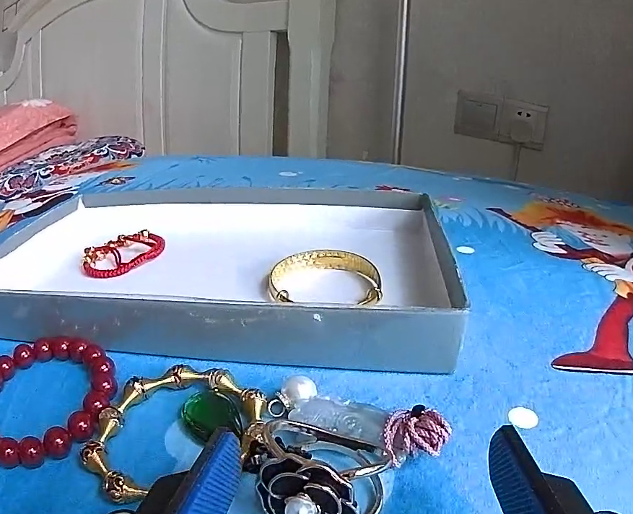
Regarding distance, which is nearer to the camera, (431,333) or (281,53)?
(431,333)

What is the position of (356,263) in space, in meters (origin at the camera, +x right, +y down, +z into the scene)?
(0.024, 0.004, 0.261)

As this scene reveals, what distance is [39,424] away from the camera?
152mm

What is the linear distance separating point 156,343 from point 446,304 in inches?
5.42

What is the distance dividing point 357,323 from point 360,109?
0.802 m

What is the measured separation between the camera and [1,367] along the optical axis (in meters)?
0.173

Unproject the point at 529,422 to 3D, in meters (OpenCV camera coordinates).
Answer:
(0.084, 0.064, 0.153)

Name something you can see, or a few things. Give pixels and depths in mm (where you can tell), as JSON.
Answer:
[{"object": "dark red bead bracelet", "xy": [38, 400]}, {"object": "green stone", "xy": [211, 414], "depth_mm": 156}, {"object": "black flower brooch", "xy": [309, 494], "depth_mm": 108}, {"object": "grey tray", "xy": [204, 335], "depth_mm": 186}, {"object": "gold bangle", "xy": [325, 277]}, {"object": "red cord bracelet", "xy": [123, 254]}]

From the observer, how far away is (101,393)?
16.0cm

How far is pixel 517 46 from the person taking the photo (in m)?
0.720

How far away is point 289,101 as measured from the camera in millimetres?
896

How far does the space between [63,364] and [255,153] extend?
2.799 ft

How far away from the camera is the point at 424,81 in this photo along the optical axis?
2.699 ft

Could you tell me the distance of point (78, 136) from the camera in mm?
1240

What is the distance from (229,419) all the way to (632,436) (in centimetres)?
16.5

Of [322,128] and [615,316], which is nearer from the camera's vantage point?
[615,316]

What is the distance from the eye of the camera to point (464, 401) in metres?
0.168

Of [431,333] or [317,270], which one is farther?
[317,270]
